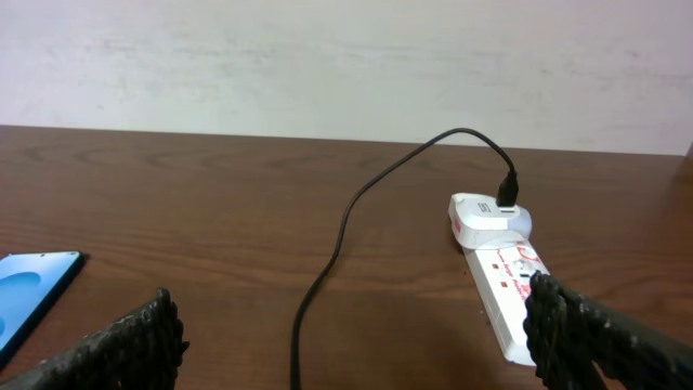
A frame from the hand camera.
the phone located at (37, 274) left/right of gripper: Left.
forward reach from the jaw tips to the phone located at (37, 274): 7 in.
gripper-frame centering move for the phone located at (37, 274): 11 in to the left, 5 in down.
